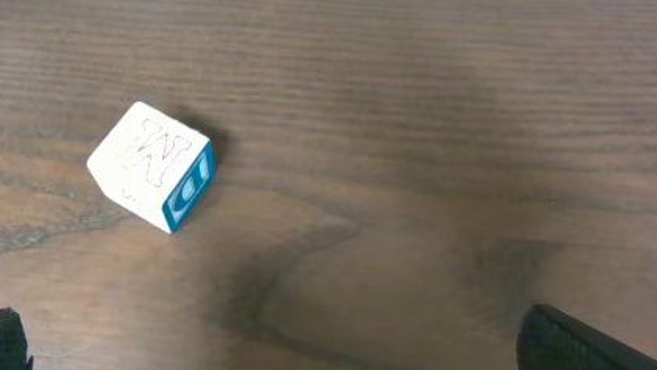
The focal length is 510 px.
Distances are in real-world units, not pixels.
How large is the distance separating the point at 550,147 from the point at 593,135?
0.02m

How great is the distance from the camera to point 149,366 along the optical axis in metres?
0.16

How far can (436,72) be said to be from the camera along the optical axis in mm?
225

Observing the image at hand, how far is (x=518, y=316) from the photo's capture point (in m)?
0.19

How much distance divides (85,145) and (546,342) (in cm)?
16.8

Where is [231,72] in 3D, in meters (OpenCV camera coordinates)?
(-0.041, -0.048, 0.211)

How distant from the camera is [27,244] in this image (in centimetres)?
16.9

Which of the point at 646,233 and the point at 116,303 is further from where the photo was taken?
the point at 646,233

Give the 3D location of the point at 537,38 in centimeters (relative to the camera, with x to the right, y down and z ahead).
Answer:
(9.4, -6.7, 24.1)

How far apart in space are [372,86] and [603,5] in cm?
12.6

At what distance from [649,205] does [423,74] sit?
0.10 meters

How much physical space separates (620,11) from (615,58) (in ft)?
0.10

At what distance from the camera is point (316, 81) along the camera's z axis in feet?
0.70

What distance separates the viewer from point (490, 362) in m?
0.18

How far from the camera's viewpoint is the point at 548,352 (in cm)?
9.1

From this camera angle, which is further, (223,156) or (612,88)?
(612,88)

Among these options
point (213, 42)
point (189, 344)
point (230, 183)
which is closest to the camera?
point (189, 344)

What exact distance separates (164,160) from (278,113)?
0.197ft

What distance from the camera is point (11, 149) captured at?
0.18m

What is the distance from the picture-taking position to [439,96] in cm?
22.0

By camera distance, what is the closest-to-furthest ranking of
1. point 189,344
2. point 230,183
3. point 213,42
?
point 189,344 → point 230,183 → point 213,42

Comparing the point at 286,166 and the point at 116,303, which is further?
the point at 286,166

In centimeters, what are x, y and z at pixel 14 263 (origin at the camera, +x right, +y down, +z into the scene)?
(-11.0, 2.8, 16.6)
